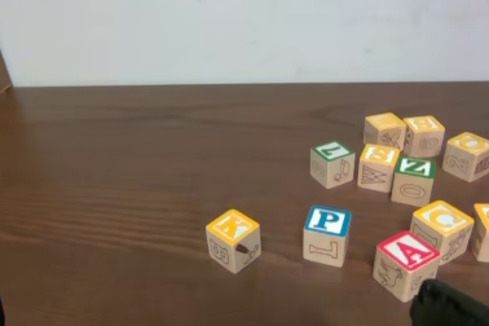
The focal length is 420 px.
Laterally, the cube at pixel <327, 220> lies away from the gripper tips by 9.1 cm right.
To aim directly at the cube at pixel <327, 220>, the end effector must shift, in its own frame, down.
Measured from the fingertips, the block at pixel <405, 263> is 21.8 cm away.
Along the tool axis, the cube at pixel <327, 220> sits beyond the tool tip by 18.6 cm.
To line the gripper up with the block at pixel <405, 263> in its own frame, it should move 12.9 cm right and 10.7 cm down.
